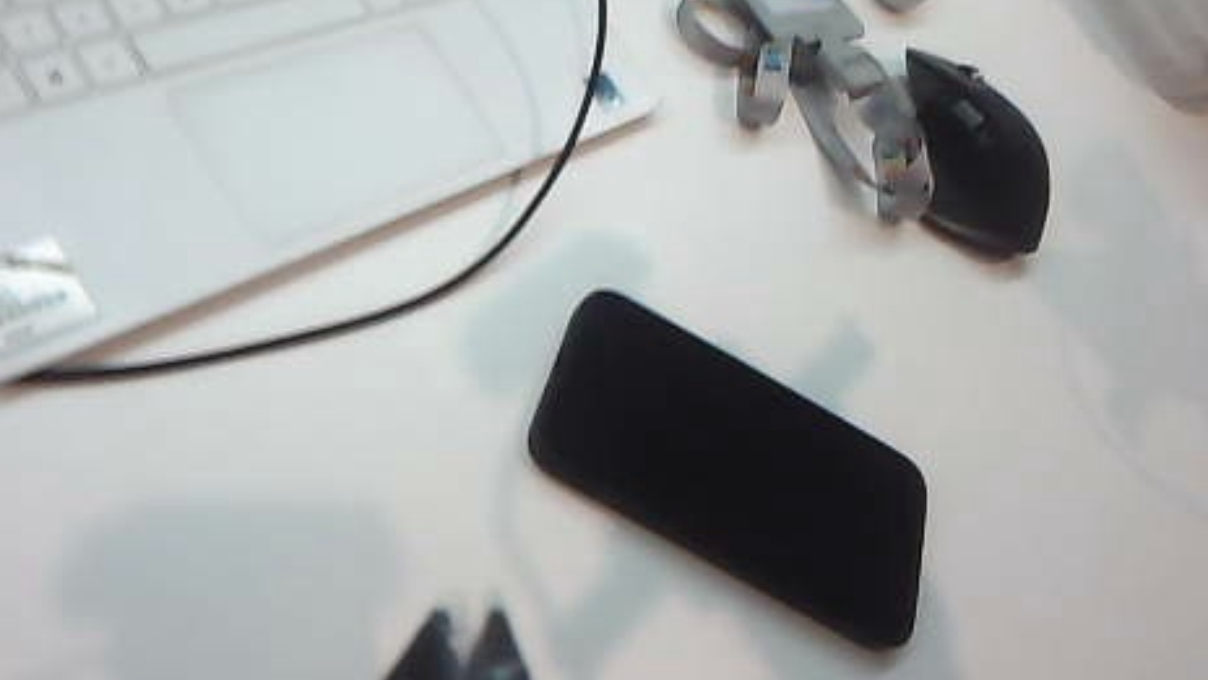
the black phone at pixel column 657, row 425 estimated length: 0.16 metres
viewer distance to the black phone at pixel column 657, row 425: 0.43 metres
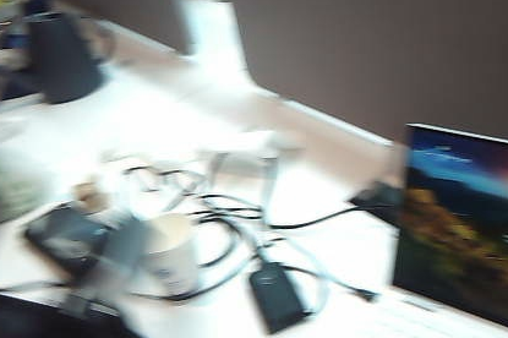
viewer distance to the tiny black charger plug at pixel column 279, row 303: 0.65 metres
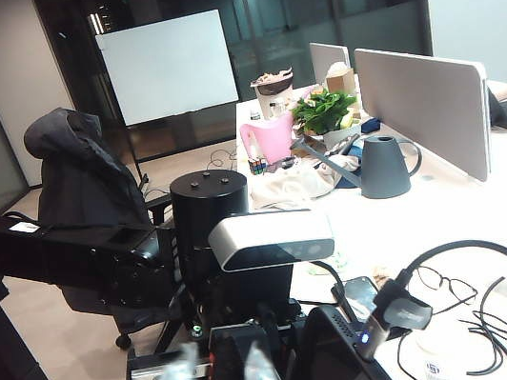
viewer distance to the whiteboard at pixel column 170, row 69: 4.33 metres
